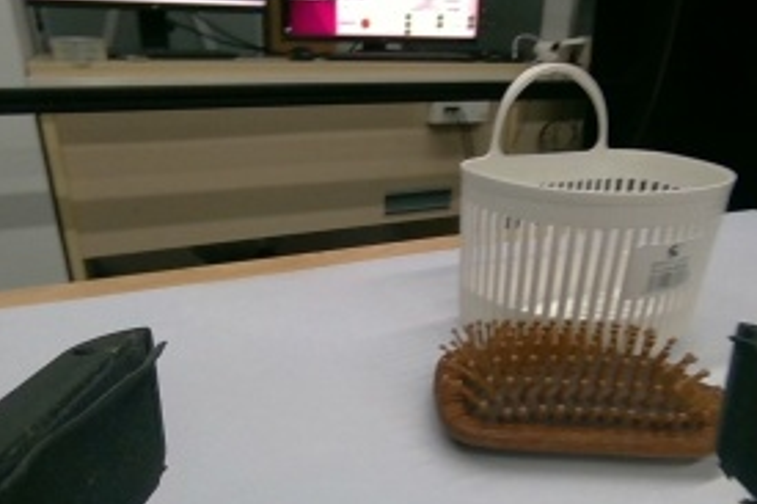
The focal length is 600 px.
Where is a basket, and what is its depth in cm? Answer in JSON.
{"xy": [587, 224], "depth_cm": 29.6}
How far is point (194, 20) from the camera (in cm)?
183.9
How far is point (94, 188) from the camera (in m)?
1.333
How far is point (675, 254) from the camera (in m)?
0.313
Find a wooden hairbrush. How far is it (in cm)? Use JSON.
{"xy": [551, 386], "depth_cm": 26.8}
